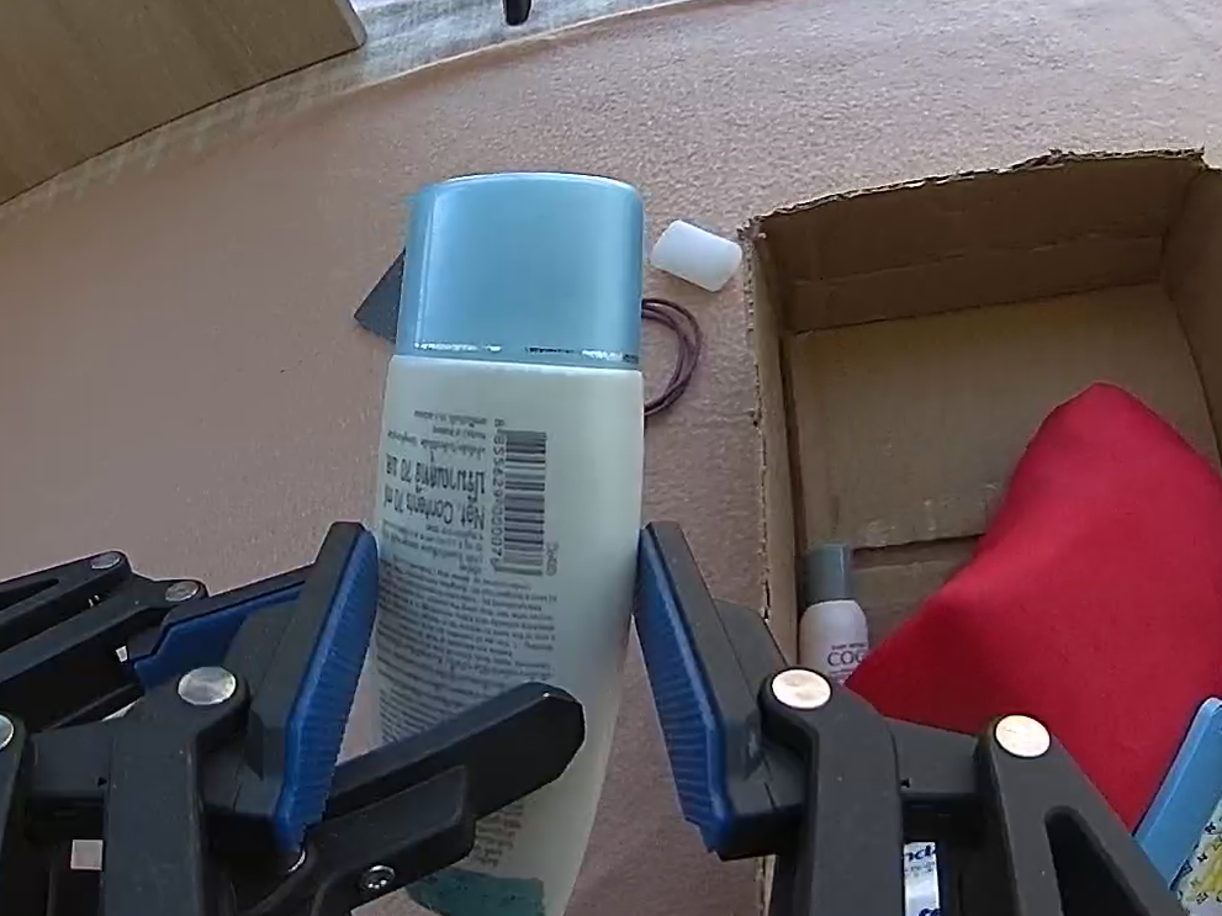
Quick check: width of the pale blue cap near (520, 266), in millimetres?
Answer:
About 38 millimetres.
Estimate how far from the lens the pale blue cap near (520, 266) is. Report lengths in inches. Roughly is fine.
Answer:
About 4 inches.
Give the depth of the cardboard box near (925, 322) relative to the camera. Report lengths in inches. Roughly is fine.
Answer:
About 9 inches.
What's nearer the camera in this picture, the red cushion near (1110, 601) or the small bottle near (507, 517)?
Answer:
The small bottle.
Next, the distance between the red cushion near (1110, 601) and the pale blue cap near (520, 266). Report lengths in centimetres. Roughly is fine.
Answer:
About 16 centimetres.
